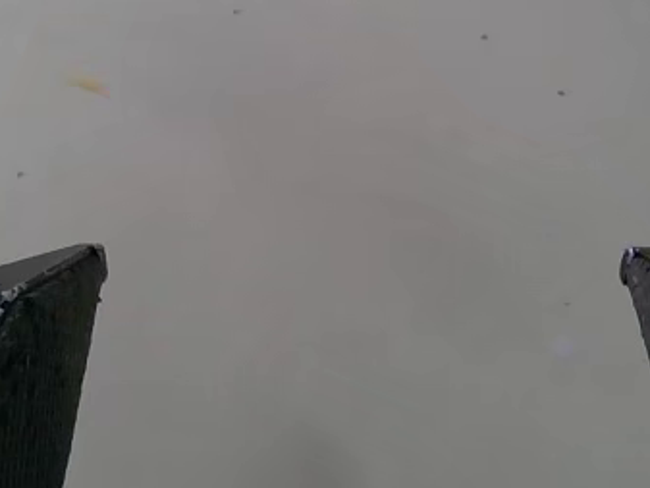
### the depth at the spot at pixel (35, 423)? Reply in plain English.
From the lens, the spot at pixel (35, 423) is about 0.075 m away.

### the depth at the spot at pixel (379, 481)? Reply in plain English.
From the lens, the spot at pixel (379, 481) is about 0.135 m away.

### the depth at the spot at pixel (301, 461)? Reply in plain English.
From the lens, the spot at pixel (301, 461) is about 0.132 m away.

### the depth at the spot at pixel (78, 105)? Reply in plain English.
From the lens, the spot at pixel (78, 105) is about 0.173 m away.

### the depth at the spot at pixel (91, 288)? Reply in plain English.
From the lens, the spot at pixel (91, 288) is about 0.095 m away.

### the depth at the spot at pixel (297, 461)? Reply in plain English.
From the lens, the spot at pixel (297, 461) is about 0.132 m away.

